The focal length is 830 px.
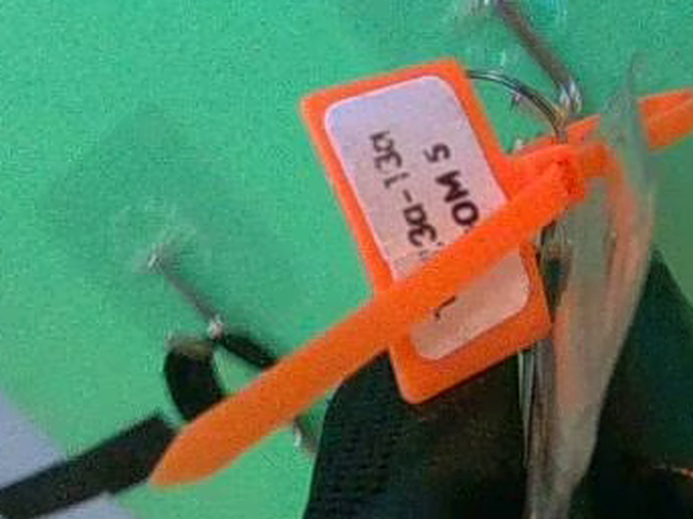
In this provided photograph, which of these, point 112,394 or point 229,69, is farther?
point 112,394

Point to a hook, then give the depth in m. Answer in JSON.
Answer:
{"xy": [520, 29], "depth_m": 0.131}

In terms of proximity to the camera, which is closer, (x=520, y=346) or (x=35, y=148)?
(x=520, y=346)

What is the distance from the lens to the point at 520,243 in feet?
0.26

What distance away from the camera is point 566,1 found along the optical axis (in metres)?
0.13

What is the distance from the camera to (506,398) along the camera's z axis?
0.07m

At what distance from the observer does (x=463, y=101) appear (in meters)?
0.09

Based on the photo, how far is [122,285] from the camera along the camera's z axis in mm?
189

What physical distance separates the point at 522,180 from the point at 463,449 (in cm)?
2.9

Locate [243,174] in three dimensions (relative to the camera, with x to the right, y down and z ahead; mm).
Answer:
(-20, -17, 165)

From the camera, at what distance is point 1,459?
236mm

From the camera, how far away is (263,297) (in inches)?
7.03

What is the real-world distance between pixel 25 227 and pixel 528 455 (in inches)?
5.71

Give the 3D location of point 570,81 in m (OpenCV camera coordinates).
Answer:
(0.037, -0.029, 0.131)

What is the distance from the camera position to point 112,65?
0.16 m

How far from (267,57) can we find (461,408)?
3.82 inches

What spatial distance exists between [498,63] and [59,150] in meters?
0.09

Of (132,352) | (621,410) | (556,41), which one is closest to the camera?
(621,410)
